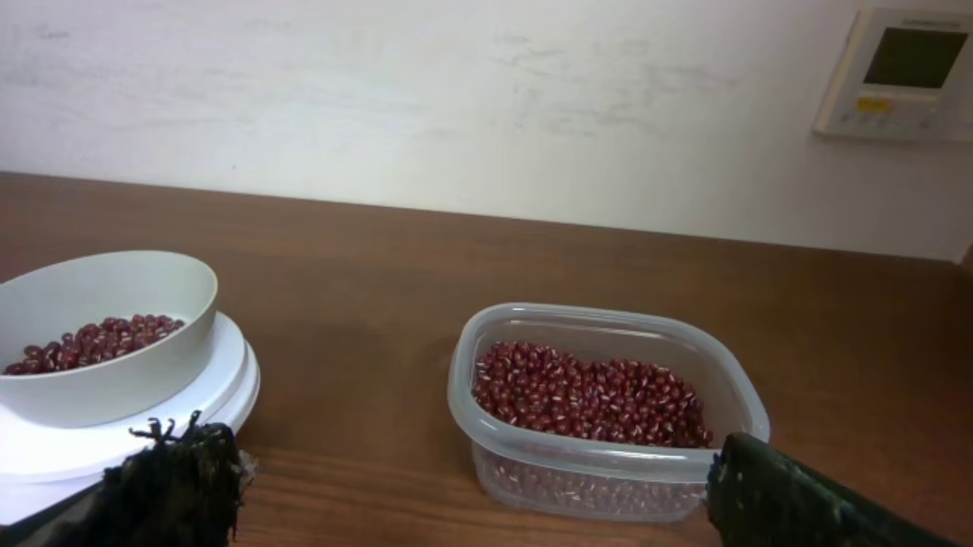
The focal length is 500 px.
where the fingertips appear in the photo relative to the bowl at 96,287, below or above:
below
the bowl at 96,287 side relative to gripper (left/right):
left
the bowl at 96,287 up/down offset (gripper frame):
down 6.5 cm
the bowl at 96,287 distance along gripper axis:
20.0 cm
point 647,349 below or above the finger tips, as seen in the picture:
above
